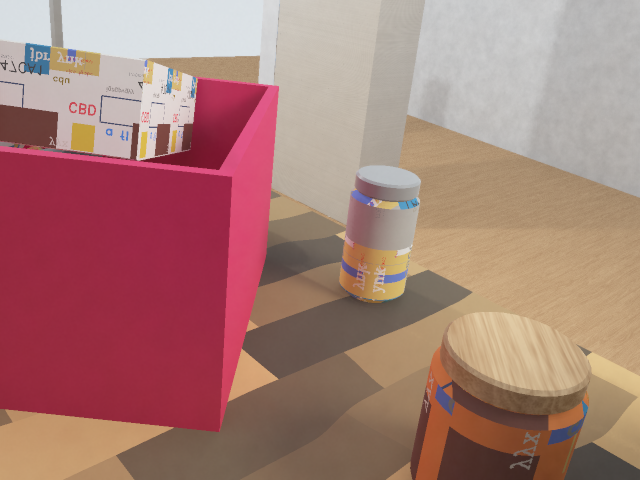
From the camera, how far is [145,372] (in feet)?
1.26

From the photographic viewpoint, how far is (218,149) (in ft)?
1.93

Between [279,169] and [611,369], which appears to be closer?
[611,369]

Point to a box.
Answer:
[93, 102]

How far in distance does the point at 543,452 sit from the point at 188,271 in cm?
20.9

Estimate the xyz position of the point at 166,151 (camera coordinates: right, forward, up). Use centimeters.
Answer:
(-11.5, 47.9, 6.7)

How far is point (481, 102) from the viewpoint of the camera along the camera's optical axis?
152.65 inches

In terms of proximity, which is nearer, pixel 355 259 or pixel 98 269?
pixel 98 269

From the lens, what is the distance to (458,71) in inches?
156.75

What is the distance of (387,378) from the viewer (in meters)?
0.47

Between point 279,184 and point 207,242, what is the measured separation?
236.3 centimetres

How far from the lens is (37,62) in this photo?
0.39 metres

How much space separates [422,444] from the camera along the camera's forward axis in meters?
0.36

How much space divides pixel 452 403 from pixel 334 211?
2.16 meters

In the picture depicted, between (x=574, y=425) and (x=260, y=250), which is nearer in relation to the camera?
(x=574, y=425)

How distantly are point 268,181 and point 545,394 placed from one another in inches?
12.93

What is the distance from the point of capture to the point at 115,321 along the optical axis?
371mm

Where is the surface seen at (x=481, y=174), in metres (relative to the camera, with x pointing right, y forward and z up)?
(0.829, 3.267, 0.336)
